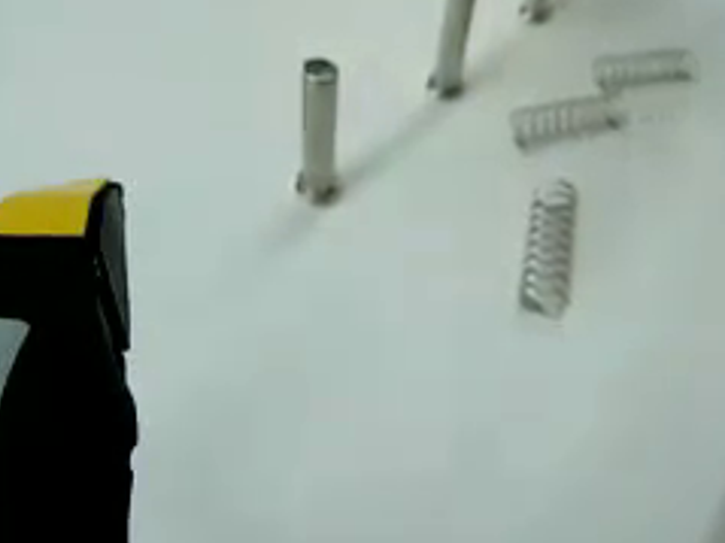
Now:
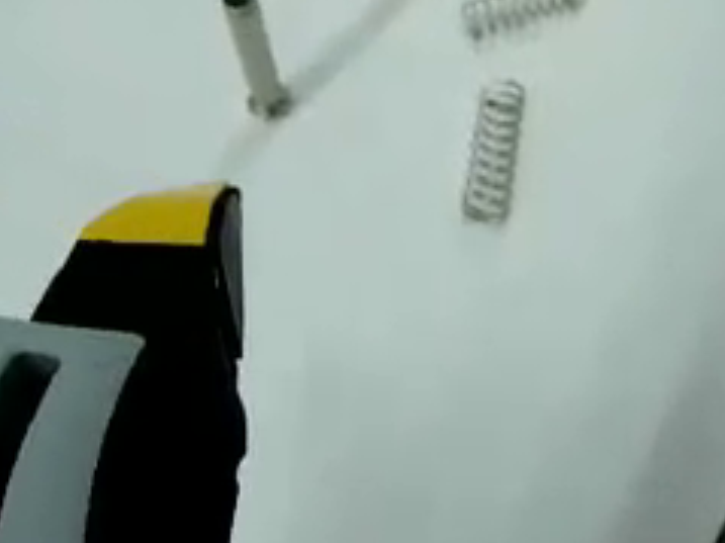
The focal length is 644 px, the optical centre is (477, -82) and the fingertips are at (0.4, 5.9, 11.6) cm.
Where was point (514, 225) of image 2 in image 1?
[571, 320]
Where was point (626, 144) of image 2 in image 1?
[671, 249]
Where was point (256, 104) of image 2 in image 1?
[305, 186]
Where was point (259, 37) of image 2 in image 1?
[329, 113]
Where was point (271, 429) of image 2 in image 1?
[341, 494]
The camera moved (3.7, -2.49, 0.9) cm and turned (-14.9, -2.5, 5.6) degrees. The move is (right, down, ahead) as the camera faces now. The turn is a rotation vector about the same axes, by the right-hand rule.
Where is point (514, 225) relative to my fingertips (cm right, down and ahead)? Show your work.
In image 1: (571, 320)
Lens distortion: too large to triangulate
Depth ≈ 19.5 cm
Right of the camera ≈ 1.2 cm
Down from the camera ≈ 10.2 cm
From the fingertips = (right, down, depth) - fingertips = (1.2, 10.2, 19.5) - (0.4, 5.9, 11.6) = (0.8, 4.3, 7.9) cm
Between the fingers? no
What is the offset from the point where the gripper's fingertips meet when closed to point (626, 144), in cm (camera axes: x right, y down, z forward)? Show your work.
In image 1: (671, 249)
Lens distortion: too large to triangulate
Depth ≈ 22.3 cm
Right of the camera ≈ 5.5 cm
Down from the camera ≈ 8.4 cm
From the fingertips = (right, down, depth) - fingertips = (5.5, 8.4, 22.3) - (0.4, 5.9, 11.6) = (5.1, 2.5, 10.7) cm
Between the fingers? no
